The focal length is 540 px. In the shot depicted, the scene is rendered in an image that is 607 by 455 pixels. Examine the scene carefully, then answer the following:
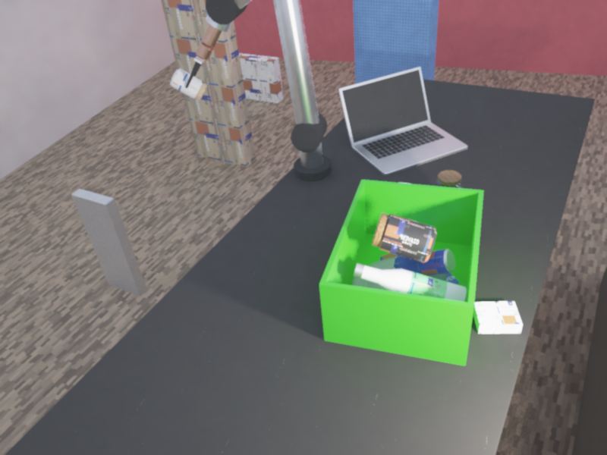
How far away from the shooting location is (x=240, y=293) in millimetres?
1339

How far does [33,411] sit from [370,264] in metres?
1.616

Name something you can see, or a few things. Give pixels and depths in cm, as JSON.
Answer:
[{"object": "box", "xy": [497, 318], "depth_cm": 116.5}, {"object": "jar", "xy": [193, 86], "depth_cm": 166.1}, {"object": "can", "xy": [431, 265], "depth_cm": 119.9}, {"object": "bottle", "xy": [410, 283], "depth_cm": 111.6}]

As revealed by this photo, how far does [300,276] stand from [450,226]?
0.406 m

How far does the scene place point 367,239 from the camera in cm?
145.9

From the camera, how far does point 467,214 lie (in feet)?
4.417

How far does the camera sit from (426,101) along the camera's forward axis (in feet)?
6.328

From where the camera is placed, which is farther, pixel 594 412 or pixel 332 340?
pixel 594 412

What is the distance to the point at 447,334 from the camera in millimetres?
1070

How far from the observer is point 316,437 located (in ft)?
3.309

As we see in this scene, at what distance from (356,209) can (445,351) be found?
398 millimetres

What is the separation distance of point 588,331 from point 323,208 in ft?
4.543

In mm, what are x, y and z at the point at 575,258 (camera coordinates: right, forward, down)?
(1309, 2597, 148)

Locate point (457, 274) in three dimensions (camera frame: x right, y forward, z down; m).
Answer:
(0.377, 1.319, 0.116)

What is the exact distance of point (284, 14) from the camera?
1440 mm

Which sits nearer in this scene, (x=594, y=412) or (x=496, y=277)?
(x=496, y=277)

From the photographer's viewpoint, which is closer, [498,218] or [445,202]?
[445,202]

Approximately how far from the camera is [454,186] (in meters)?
1.409
